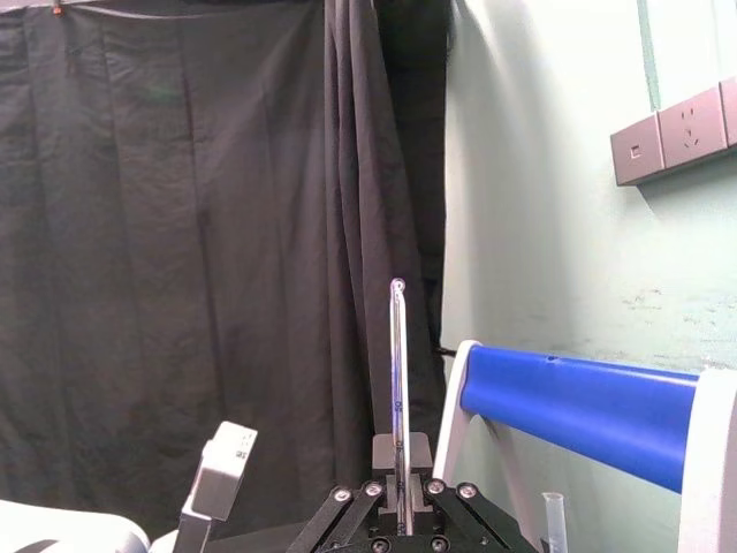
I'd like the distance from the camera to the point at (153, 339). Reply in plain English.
Looking through the camera, the point at (153, 339) is about 44.7in away.

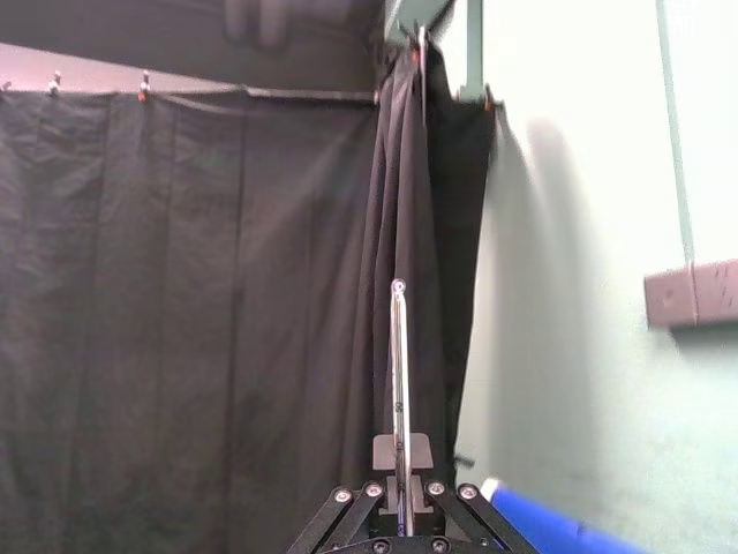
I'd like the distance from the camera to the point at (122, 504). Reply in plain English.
Looking through the camera, the point at (122, 504) is about 42.8in away.

